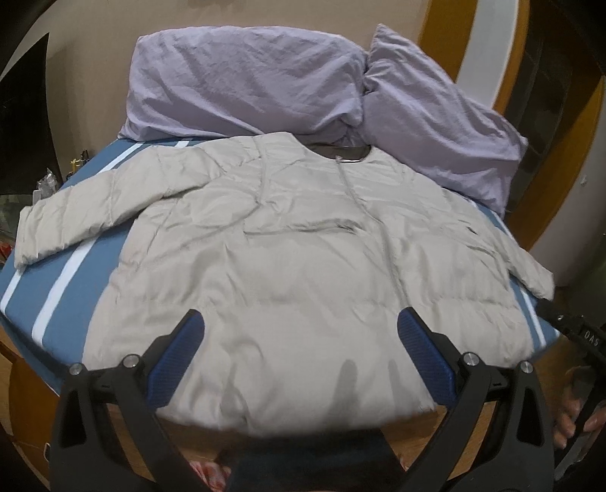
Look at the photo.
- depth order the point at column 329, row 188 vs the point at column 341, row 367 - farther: point at column 329, row 188
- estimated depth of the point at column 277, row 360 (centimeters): 13.5
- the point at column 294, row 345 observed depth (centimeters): 14.5
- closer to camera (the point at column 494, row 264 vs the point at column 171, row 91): point at column 494, row 264
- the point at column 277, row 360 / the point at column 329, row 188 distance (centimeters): 27.1
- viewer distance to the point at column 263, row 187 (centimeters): 31.6
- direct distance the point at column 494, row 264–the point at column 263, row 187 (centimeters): 38.8
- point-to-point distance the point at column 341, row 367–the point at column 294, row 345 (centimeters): 3.5
